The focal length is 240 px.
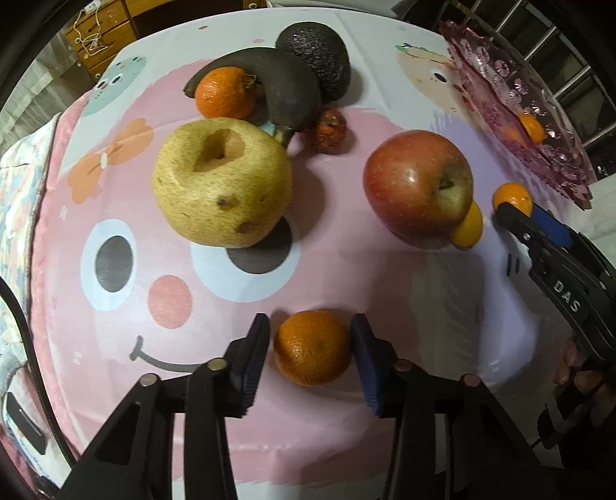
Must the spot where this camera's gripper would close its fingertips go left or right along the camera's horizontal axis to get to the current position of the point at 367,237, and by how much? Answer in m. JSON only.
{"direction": "right", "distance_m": 0.039}

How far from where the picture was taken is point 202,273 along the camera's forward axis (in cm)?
13.5

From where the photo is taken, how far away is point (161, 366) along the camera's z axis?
0.406 feet

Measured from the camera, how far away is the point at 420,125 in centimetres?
16.7

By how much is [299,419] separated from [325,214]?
5.23 inches

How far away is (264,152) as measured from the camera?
9.5cm

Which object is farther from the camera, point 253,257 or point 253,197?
point 253,257

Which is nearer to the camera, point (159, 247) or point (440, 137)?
point (440, 137)

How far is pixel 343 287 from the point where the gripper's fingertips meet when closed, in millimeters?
31

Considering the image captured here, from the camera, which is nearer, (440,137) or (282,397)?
(440,137)

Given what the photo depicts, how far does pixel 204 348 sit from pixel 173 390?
63 mm

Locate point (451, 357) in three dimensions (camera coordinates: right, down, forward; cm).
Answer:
(10.6, 7.0, 14.0)

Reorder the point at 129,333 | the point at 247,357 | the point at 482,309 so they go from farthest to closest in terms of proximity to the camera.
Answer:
the point at 482,309 → the point at 129,333 → the point at 247,357

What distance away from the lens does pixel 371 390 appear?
76mm

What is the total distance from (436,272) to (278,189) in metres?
0.120

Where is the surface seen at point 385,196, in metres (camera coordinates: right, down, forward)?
(0.039, -0.032, 0.111)

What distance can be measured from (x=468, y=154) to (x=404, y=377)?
209mm

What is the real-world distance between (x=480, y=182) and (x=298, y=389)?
0.224 metres

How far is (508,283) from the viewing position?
0.503ft

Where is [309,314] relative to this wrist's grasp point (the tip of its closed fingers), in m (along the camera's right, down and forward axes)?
(0.002, -0.009, -0.018)

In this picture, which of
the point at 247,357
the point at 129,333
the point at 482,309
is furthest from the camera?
the point at 482,309

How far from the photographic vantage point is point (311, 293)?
13.9cm

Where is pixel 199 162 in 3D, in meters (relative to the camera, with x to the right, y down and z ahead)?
(-0.046, -0.043, 0.088)

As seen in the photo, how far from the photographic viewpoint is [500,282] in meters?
0.152

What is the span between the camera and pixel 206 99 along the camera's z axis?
0.384ft

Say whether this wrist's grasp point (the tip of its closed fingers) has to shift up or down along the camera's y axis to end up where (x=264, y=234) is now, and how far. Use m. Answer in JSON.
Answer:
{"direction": "up", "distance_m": 0.048}

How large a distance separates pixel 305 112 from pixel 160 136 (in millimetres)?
123
